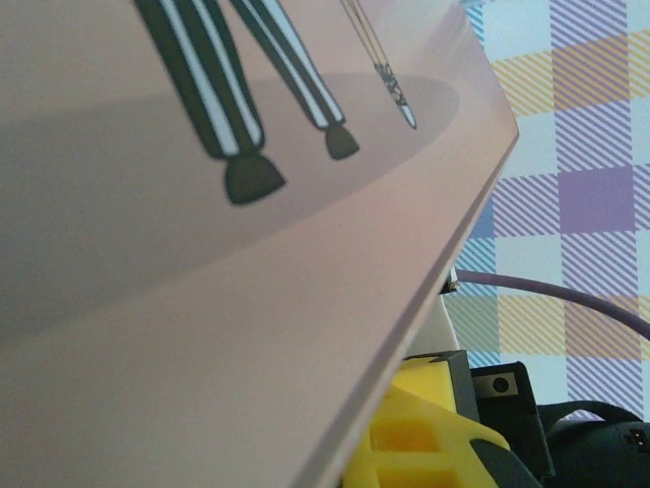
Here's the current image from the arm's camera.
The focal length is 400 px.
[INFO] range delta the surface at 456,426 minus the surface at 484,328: -0.540 m
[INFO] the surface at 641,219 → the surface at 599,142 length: 0.116 m
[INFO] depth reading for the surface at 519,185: 0.583 m
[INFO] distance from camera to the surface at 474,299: 0.611 m
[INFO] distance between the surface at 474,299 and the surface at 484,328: 0.047 m
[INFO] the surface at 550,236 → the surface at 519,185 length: 0.086 m
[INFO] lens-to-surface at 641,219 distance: 0.526 m
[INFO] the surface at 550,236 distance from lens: 0.569 m
